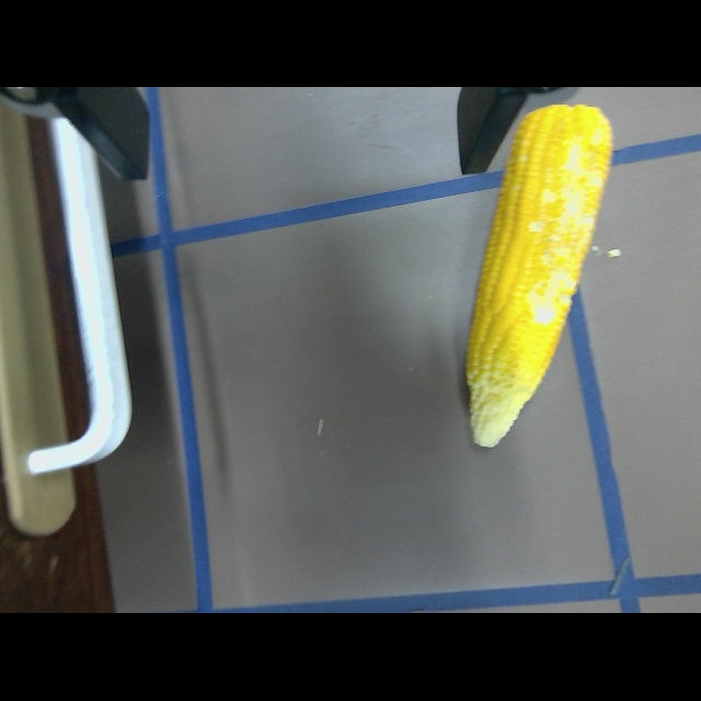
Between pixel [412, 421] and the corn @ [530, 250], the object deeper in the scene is pixel [412, 421].
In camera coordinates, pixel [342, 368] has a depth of 31 cm.
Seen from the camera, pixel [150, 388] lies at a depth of 33 cm.
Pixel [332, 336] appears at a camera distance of 31 cm.
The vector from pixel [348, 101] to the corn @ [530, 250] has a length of 16 cm.
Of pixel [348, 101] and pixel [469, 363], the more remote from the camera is pixel [348, 101].
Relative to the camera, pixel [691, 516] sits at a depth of 27 cm.
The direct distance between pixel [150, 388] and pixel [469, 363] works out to 20 cm.
